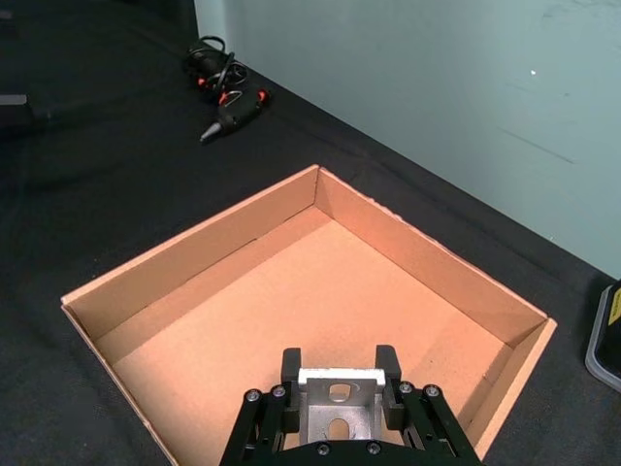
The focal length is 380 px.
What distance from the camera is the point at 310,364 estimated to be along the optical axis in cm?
23.1

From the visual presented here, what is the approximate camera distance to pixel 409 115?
691 millimetres

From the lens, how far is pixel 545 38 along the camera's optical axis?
492 millimetres

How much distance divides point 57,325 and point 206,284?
3.58 inches

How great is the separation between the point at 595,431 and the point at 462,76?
51.9 cm

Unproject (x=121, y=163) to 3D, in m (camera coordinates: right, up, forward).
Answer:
(-0.172, 0.064, 0.347)

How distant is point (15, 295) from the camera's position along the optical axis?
242 millimetres

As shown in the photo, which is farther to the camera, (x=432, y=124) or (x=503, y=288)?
(x=432, y=124)

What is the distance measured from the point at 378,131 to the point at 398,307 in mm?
559

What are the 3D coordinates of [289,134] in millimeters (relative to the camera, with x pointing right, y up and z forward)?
(-22, 107, 413)

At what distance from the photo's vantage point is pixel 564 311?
28.5cm

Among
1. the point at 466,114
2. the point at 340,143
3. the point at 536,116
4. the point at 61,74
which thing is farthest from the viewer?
the point at 466,114

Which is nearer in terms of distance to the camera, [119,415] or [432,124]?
[119,415]

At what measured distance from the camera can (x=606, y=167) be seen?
0.507 m

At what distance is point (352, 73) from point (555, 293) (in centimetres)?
58.1

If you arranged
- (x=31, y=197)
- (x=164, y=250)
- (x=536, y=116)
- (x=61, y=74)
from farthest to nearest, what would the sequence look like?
1. (x=536, y=116)
2. (x=61, y=74)
3. (x=31, y=197)
4. (x=164, y=250)

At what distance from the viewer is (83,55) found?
1.611 feet

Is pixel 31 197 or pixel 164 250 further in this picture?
pixel 31 197

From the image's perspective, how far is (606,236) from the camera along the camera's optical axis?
0.545 meters

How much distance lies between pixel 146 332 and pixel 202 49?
335 millimetres

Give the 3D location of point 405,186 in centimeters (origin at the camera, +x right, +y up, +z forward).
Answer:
(9.2, 4.5, 36.8)

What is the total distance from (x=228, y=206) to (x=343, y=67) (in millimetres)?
542

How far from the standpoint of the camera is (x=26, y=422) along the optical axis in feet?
0.634
